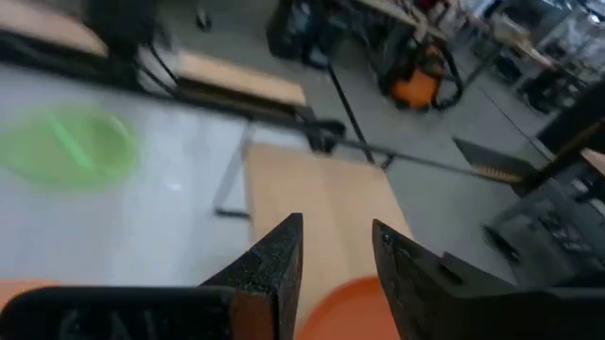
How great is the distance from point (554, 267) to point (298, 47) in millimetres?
2652

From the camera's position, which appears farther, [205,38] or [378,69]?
[378,69]

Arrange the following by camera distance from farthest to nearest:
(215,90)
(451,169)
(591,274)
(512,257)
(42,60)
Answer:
(451,169) > (512,257) > (591,274) > (215,90) > (42,60)

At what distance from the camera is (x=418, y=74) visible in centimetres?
282.9

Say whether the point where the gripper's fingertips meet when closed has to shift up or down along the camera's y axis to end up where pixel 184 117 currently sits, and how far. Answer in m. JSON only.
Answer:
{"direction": "up", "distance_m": 0.110}

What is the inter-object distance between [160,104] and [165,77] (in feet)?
0.17

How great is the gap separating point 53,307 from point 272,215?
0.25m

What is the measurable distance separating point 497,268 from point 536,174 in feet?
4.43

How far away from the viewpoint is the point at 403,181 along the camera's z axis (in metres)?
2.21

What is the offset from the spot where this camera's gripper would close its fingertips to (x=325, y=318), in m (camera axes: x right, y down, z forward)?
(0.005, 0.088, 0.110)

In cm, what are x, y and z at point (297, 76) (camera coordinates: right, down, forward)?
(-5.4, -78.3, 250.5)

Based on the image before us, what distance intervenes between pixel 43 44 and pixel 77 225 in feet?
1.03

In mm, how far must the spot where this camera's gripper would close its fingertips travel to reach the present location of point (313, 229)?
192

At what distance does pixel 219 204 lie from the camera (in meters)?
0.43

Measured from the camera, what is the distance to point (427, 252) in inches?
2.88

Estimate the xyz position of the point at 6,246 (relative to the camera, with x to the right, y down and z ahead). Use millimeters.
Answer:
(-289, 73, 294)

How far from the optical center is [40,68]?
0.44 metres

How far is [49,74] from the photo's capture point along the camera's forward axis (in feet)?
1.48

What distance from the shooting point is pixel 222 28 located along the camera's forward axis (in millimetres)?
2484

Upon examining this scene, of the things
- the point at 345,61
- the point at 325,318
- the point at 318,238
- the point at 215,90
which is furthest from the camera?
the point at 345,61

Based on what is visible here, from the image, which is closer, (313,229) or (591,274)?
(313,229)

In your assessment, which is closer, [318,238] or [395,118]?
[318,238]

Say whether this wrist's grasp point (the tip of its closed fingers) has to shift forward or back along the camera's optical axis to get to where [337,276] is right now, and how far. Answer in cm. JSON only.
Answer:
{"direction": "forward", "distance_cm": 16.3}

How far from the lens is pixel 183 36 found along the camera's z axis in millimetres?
2155

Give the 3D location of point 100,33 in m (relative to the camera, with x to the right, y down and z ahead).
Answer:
(-0.287, -0.195, 0.427)

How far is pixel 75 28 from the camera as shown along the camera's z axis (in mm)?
520

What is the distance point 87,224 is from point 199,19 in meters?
2.42
